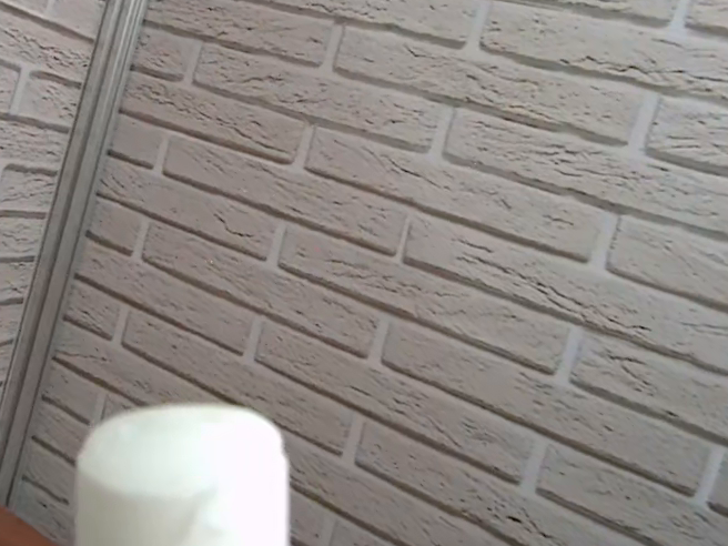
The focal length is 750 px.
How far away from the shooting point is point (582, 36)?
0.666m

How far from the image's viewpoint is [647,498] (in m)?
0.687

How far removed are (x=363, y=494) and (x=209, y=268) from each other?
0.246 m

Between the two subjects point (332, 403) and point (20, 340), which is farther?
point (20, 340)

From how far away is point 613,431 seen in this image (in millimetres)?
688

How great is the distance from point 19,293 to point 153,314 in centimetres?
15.5

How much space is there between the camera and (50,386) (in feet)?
2.689

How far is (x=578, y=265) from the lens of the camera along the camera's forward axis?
682mm

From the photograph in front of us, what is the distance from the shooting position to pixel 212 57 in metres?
0.749

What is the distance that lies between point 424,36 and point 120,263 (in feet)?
1.263

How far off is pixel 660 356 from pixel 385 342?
21.5cm

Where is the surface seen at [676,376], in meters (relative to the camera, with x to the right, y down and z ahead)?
(0.229, 0.070, 0.674)

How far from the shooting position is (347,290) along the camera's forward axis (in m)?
0.731

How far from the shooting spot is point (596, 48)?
0.664 meters

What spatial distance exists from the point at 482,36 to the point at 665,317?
257 mm

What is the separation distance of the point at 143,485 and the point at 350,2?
0.688 m

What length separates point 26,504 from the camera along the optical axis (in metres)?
0.836

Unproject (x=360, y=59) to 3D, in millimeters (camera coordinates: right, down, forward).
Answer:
(-9, -189, 711)

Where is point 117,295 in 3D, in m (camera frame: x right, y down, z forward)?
(-0.274, 0.025, 0.792)
